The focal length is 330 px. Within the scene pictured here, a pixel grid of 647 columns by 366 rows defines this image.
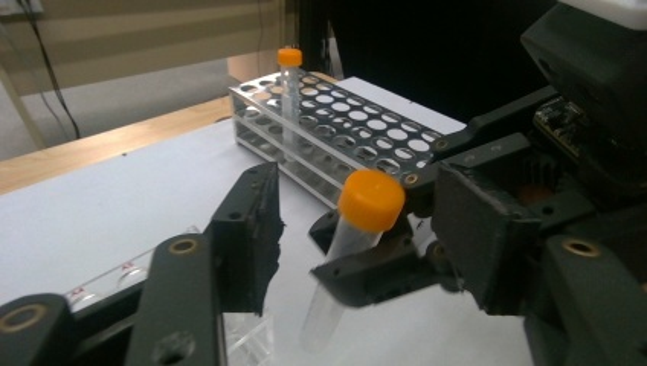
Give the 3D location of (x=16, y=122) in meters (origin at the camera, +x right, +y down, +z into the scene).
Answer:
(-1.565, -0.308, 1.675)

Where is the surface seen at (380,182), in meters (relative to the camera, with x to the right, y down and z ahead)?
(0.019, 0.000, 0.112)

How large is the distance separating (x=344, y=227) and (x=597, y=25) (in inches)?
3.60

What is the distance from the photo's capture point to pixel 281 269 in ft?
0.880

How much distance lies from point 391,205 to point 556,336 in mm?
54

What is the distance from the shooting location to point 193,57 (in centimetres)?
149.0

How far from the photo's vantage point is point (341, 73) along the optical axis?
5.288ft

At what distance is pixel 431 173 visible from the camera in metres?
0.134

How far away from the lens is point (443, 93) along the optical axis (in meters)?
1.128

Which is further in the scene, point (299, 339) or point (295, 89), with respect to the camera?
point (295, 89)

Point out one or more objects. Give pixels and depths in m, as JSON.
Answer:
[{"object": "orange-capped tube", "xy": [351, 243], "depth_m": 0.118}]

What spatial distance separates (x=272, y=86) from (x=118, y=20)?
1.244m

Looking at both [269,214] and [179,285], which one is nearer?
[179,285]

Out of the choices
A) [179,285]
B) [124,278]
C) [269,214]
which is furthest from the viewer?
[124,278]

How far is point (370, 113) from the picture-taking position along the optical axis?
329mm

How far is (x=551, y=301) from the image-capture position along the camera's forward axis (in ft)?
0.203

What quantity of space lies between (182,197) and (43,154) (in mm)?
216

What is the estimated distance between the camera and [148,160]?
36.8 cm
